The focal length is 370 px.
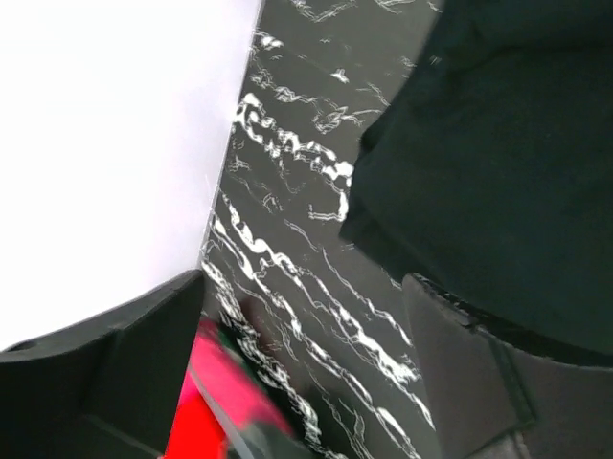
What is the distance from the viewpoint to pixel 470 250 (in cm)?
24.6

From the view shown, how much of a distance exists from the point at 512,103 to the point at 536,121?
1.9 centimetres

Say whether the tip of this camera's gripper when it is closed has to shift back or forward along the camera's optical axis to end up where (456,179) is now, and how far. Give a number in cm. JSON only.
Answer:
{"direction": "forward", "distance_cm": 9.9}

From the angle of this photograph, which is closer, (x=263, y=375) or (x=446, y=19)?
(x=446, y=19)

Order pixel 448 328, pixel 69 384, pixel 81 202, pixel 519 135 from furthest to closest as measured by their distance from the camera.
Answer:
1. pixel 81 202
2. pixel 519 135
3. pixel 448 328
4. pixel 69 384

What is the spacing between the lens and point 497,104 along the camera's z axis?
229 millimetres

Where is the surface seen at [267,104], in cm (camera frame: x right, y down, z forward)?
(-4.3, -13.8, 40.0)

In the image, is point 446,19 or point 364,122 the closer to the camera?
point 446,19

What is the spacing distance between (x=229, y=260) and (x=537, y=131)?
39.1 cm

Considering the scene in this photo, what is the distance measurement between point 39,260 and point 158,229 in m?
0.131

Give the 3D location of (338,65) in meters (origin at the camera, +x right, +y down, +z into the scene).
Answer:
(0.027, -0.148, 0.327)

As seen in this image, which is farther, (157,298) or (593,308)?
(593,308)

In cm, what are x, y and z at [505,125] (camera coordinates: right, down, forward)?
(12.1, -6.6, 22.6)

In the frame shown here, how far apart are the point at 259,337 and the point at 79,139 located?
0.306m

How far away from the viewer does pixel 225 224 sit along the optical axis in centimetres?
50.0

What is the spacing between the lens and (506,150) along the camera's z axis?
8.95 inches

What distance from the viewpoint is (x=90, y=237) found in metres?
0.416

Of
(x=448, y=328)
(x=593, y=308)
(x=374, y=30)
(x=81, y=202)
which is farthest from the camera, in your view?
(x=81, y=202)

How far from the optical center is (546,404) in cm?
6.1

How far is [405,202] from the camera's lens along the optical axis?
276mm

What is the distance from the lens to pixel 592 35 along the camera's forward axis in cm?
19.1

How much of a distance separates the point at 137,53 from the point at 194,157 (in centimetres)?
13.6

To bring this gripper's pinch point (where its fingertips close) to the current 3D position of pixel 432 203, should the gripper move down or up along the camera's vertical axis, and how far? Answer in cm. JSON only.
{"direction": "up", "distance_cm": 4.0}

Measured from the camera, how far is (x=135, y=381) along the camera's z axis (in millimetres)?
93

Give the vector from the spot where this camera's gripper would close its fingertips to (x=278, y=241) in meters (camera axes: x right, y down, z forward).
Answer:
(-0.032, -0.010, 0.279)

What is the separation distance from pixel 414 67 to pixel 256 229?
257 millimetres

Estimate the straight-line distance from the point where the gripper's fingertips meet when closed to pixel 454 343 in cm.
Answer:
6.5
